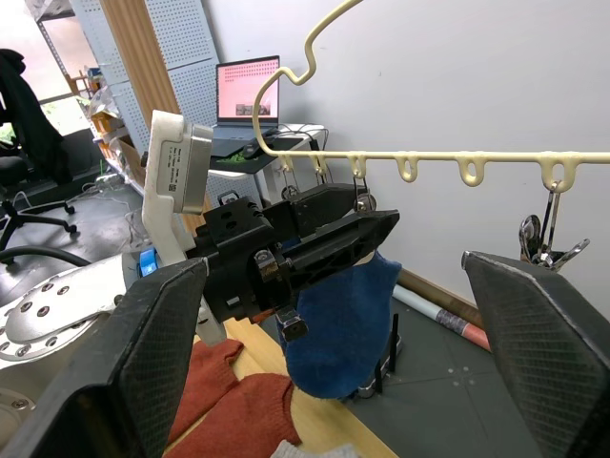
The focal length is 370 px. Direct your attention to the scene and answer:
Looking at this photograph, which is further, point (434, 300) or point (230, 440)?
point (434, 300)

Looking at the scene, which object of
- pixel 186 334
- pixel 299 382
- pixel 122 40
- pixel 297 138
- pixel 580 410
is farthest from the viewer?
pixel 297 138

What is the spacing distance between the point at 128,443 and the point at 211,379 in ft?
1.168

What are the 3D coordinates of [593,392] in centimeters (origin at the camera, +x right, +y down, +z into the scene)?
(4.7, 2.7, 6.0)

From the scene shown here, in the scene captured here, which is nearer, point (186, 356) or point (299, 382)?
point (186, 356)

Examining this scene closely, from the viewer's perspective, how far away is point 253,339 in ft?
1.443

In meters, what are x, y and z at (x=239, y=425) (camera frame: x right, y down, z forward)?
(-0.059, 0.183, 0.341)

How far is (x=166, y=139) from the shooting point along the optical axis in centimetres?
15.3

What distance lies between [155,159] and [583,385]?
153 mm

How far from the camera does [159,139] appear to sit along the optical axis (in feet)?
0.501

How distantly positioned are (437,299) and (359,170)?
3.665ft

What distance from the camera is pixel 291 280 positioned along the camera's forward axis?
0.605ft

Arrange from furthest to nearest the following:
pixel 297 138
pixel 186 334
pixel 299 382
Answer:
pixel 297 138, pixel 299 382, pixel 186 334

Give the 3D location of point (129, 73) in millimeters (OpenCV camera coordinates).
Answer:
(-208, -180, 440)

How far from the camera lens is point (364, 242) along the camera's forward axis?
0.196 m

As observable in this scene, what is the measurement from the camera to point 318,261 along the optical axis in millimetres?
185

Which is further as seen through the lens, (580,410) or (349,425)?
(349,425)

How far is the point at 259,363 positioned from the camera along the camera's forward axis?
0.407m

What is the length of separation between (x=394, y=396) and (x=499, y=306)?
3.396 ft

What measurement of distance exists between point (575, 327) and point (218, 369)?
0.383m

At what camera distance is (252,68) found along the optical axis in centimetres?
127.2

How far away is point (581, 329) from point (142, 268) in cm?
18.3

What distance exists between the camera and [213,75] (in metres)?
1.584
